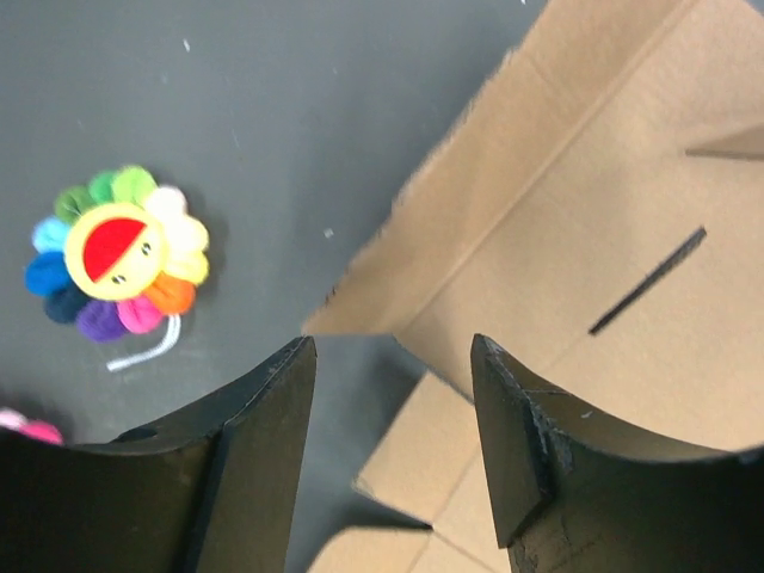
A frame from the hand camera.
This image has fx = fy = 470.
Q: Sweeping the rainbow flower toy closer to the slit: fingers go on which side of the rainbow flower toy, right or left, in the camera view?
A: left
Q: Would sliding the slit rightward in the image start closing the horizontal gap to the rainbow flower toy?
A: no
